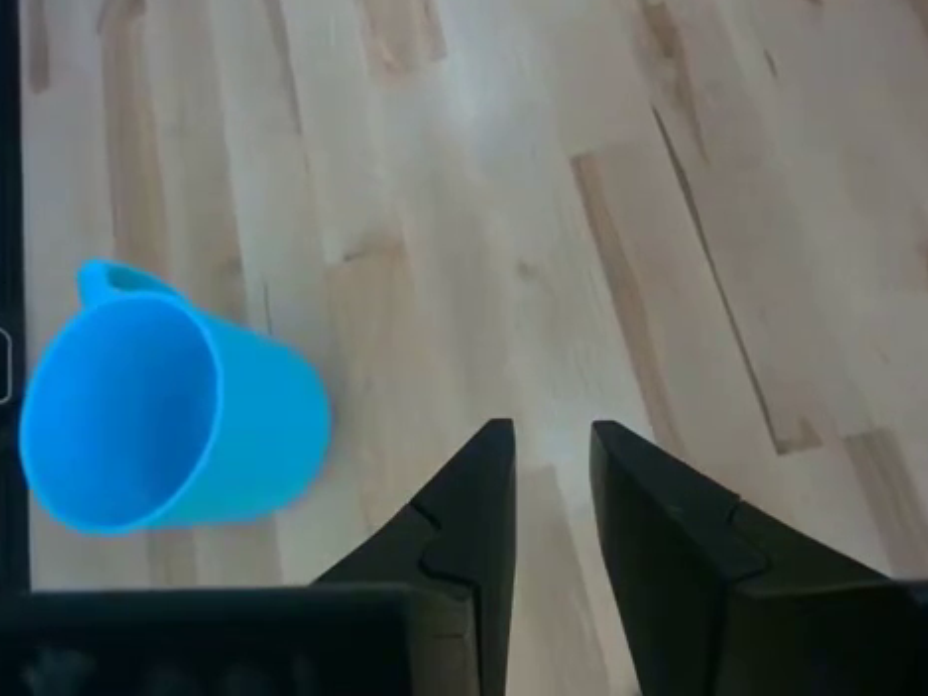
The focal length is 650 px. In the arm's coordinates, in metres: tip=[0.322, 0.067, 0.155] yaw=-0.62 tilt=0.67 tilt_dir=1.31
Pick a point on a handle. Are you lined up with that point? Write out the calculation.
Handle: at (110, 278)
Where the gripper would land if lowered vertically: (644, 484)
Offset right in the image ≈ -0.201 m
Offset up in the image ≈ 0.080 m
Image right, in the arm's axes = (cos(yaw), sin(yaw)) = (cos(-0.62), sin(-0.62)) = (0.814, -0.581)
Image up, in the arm's axes = (-sin(yaw), cos(yaw)) = (0.581, 0.814)
Move = offset right × image right + offset up × image up = -0.201 × (0.814, -0.581) + 0.080 × (0.581, 0.814) = (-0.117, 0.182) m
Goal = tip + move = (0.322, 0.067) + (-0.117, 0.182) = (0.205, 0.249) m
Length of the move = √((-0.117)² + 0.182²) = 0.216 m
Lined up (within 0.02 m)? 0.216 ≥ 0.02, so no
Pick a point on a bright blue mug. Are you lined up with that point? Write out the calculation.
Bright blue mug: at (177, 417)
Where the gripper would land if lowered vertically: (644, 484)
Offset right in the image ≈ -0.204 m
Offset up in the image ≈ 0.031 m
Image right, in the arm's axes = (cos(yaw), sin(yaw)) = (cos(-0.62), sin(-0.62)) = (0.814, -0.581)
Image up, in the arm's axes = (-sin(yaw), cos(yaw)) = (0.581, 0.814)
Move = offset right × image right + offset up × image up = -0.204 × (0.814, -0.581) + 0.031 × (0.581, 0.814) = (-0.148, 0.144) m
Goal = tip + move = (0.322, 0.067) + (-0.148, 0.144) = (0.174, 0.211) m
Length of the move = √((-0.148)² + 0.144²) = 0.206 m
Lined up (within 0.02 m)? 0.206 ≥ 0.02, so no
